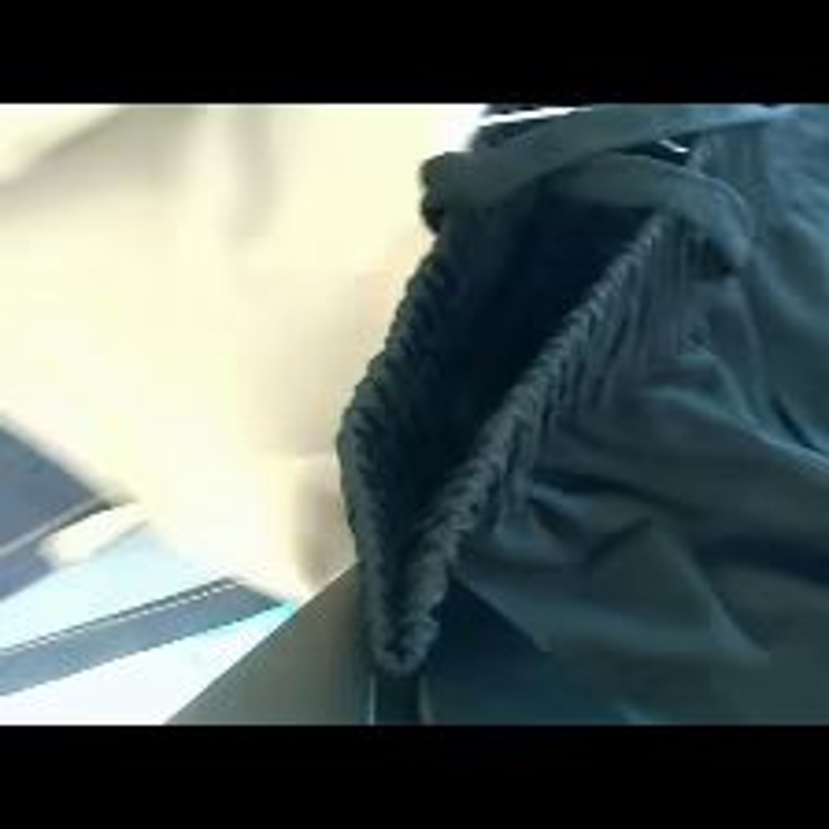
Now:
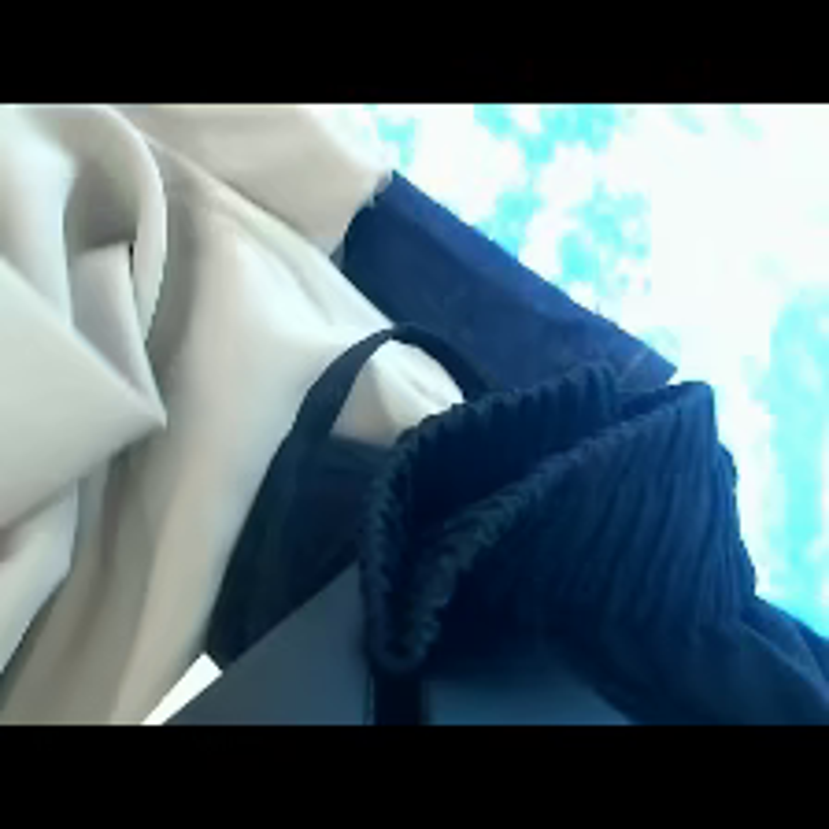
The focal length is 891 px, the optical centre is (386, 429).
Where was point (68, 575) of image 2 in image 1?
out of view
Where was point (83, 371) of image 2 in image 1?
out of view
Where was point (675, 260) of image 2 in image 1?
out of view
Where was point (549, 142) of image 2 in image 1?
out of view
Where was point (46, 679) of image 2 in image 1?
out of view
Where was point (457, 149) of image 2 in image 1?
out of view
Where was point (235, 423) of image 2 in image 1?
out of view
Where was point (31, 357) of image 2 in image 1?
out of view
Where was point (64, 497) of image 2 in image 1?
out of view
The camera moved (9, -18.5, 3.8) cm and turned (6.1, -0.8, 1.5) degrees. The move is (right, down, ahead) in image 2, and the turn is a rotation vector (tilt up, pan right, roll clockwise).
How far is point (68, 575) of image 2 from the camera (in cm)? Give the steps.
In image 1: out of view, so can't triangulate
Depth by eye ~ 23.4 cm
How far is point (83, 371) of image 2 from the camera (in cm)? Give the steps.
In image 1: out of view, so can't triangulate
Depth by eye ~ 21.8 cm
